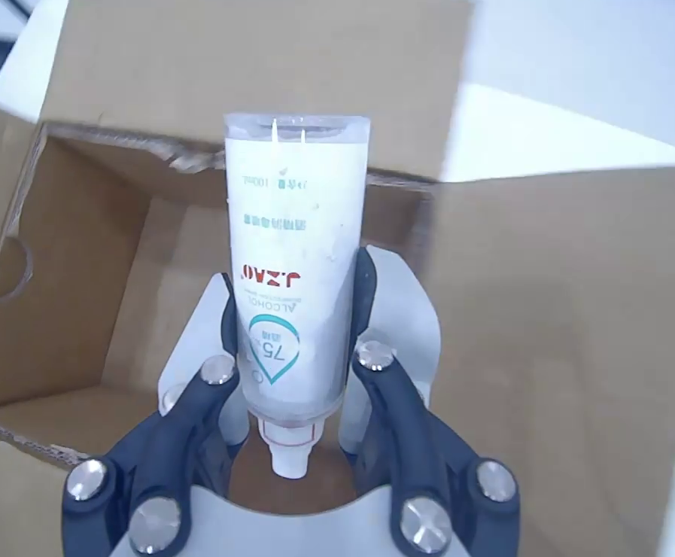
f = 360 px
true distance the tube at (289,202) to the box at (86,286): 344 mm
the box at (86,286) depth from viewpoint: 339 mm
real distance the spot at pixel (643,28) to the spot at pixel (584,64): 234 mm
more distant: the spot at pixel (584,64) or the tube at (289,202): the spot at pixel (584,64)
